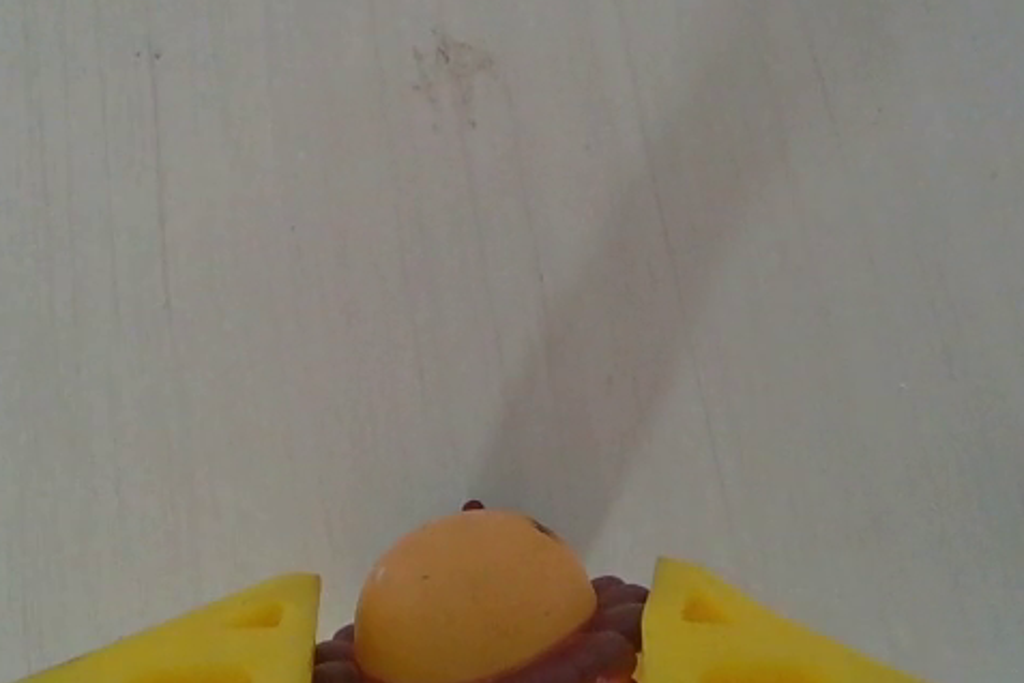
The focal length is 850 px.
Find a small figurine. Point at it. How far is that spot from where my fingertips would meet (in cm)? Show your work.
Where the fingertips would meet: at (470, 625), depth: about 9.3 cm
Small figurine: at (488, 656), depth: about 8.3 cm
Forward = object depth - fingertip depth = 8.3 - 9.3 = -1.0 cm
Right of the fingertips: about 0.2 cm
Down from the fingertips: about -0.1 cm
Straight-line distance = sqrt(forward^2 + right^2 + down^2) = sqrt((-1.0)^2 + 0.2^2 + (-0.1)^2) = 1.0 cm
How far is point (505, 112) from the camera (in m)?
0.139
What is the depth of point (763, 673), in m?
0.070
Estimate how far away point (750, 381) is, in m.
0.131
